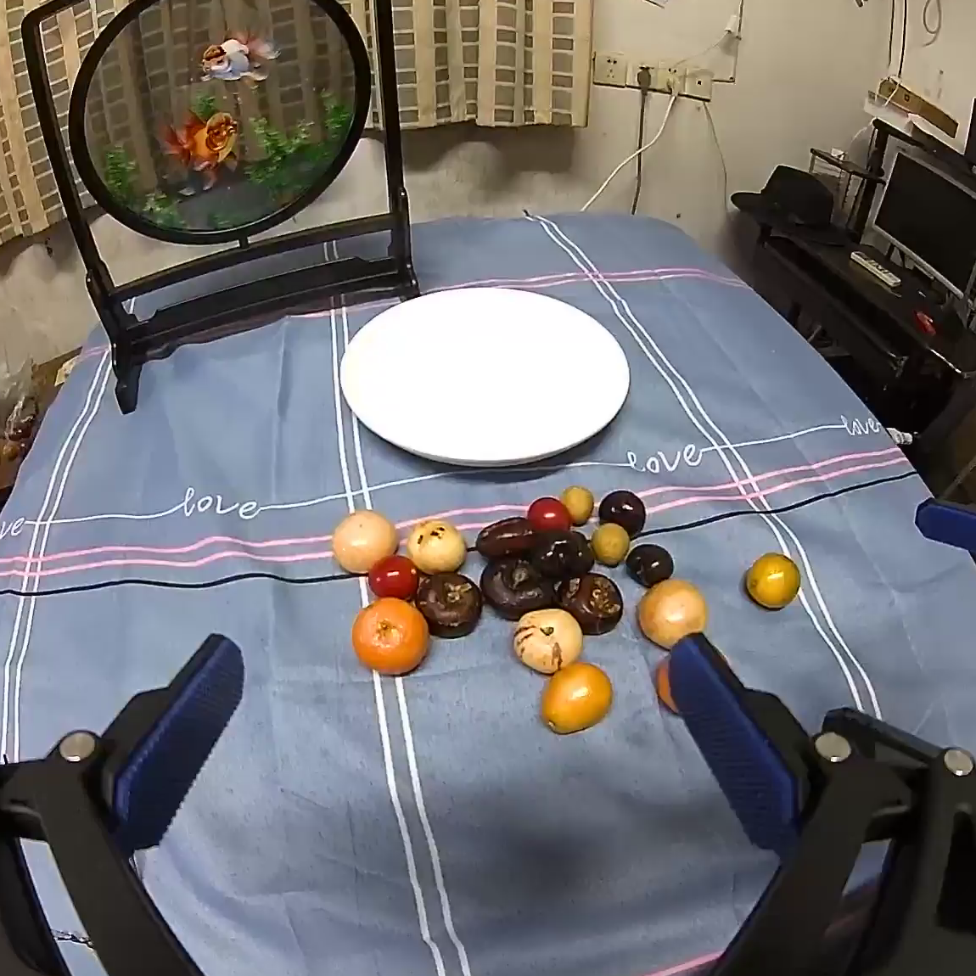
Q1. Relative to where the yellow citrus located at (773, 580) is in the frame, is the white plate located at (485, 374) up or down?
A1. up

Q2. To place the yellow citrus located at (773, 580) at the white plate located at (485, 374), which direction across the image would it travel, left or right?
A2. left

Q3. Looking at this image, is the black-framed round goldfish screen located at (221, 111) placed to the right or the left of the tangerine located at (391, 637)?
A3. left

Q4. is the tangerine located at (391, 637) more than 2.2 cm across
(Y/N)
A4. Y

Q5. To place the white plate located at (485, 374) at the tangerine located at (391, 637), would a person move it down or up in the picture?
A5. down

